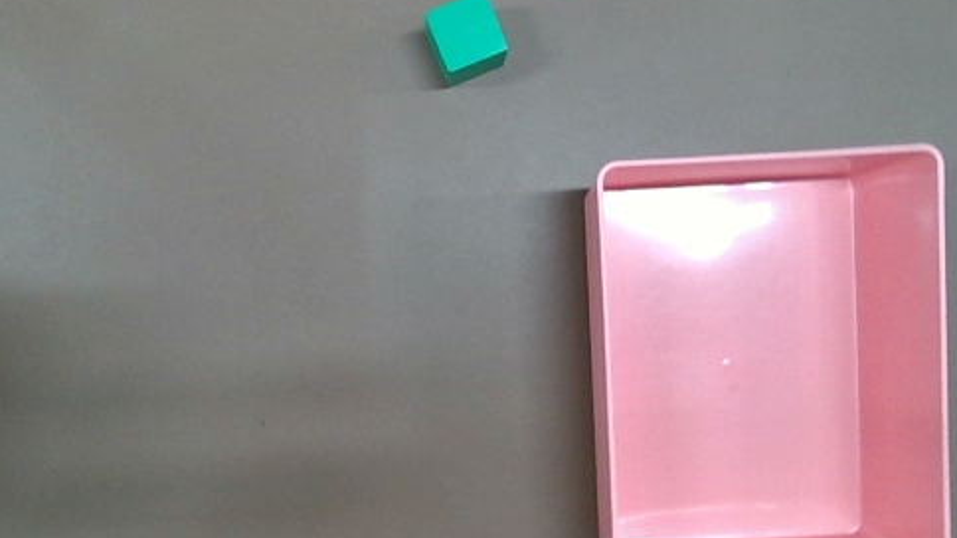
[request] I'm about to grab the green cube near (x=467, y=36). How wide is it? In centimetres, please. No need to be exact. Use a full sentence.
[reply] A grasp on the green cube near (x=467, y=36) requires a jaw opening of about 5 cm.
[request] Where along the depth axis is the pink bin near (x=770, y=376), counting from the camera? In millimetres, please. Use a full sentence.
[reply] Relative to the camera, the pink bin near (x=770, y=376) sits at a depth of 634 mm.
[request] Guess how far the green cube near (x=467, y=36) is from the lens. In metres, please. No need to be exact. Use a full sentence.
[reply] The estimated depth of the green cube near (x=467, y=36) from the camera is 0.58 m.
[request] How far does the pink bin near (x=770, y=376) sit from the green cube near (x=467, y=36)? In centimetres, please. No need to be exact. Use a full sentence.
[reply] In the real scene, the green cube near (x=467, y=36) and the pink bin near (x=770, y=376) are separated by 37 cm, point to point.
